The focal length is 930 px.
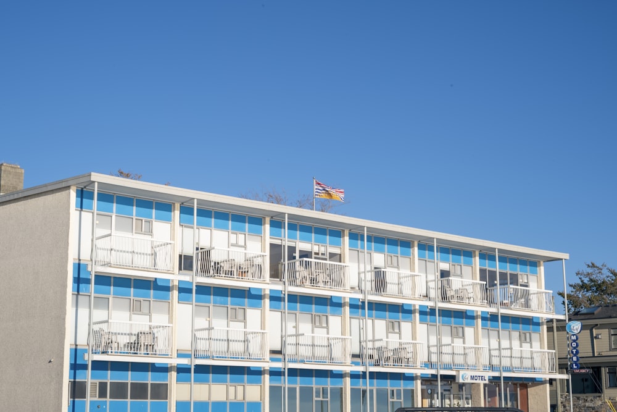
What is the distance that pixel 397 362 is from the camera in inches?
1522

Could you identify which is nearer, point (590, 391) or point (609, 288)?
point (590, 391)

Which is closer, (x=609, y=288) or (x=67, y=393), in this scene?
(x=67, y=393)

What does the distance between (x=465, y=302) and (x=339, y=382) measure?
25.4 ft

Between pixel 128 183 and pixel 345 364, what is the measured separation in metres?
11.5

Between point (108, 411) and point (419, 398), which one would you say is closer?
point (108, 411)

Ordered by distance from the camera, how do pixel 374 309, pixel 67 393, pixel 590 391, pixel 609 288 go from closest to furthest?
1. pixel 67 393
2. pixel 374 309
3. pixel 590 391
4. pixel 609 288

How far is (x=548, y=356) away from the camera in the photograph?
1747 inches

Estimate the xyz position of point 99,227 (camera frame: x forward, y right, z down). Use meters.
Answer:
(31.84, -7.12, 0.72)

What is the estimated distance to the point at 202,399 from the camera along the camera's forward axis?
3325 centimetres

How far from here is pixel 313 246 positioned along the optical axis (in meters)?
38.0

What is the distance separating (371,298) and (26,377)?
46.2 feet

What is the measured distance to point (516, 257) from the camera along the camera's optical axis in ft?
150

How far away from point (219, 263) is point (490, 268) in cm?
1595

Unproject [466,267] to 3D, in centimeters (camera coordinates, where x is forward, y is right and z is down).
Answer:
(4347, 737, 284)

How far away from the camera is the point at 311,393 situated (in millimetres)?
36500

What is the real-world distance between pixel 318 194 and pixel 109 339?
12686mm

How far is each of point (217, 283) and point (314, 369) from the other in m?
5.98

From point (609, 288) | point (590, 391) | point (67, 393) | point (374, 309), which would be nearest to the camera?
point (67, 393)

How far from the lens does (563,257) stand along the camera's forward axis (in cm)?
4662

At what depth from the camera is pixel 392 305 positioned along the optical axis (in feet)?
131

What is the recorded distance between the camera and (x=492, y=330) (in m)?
43.4

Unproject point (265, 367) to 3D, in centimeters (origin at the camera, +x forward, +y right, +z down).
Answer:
(3481, -162, 603)
